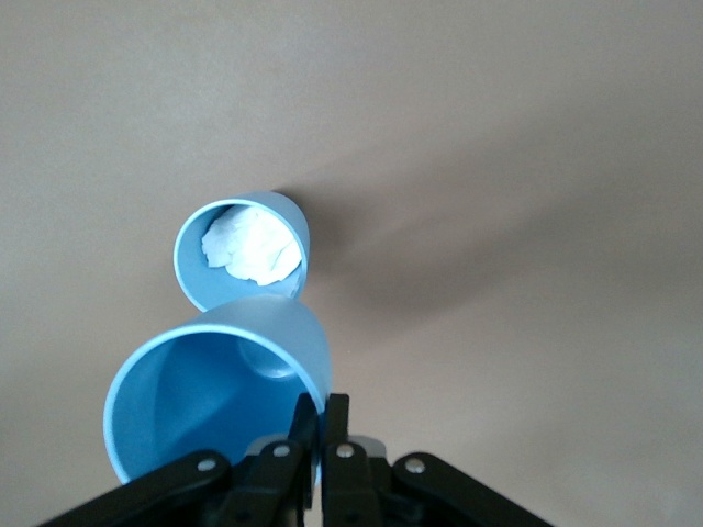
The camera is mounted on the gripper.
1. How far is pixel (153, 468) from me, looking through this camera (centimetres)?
Estimated at 15.0 cm.
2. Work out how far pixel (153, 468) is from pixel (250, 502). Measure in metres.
About 0.081 m.
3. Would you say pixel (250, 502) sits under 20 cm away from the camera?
Yes.
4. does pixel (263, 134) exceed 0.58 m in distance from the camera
No.
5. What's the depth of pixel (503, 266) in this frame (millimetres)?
The camera is 360 mm from pixel (503, 266).
